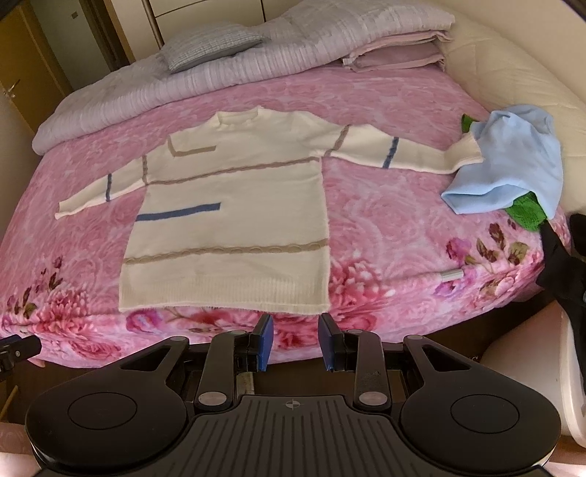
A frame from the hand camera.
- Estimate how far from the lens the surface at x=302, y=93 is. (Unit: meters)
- 0.801m
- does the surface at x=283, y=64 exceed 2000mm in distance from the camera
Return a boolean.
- False
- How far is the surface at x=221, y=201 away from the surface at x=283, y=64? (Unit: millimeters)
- 615mm
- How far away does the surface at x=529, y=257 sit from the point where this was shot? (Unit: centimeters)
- 43.9cm
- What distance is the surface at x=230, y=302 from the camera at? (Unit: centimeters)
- 46.3cm
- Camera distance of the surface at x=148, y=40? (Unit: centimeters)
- 152.8cm
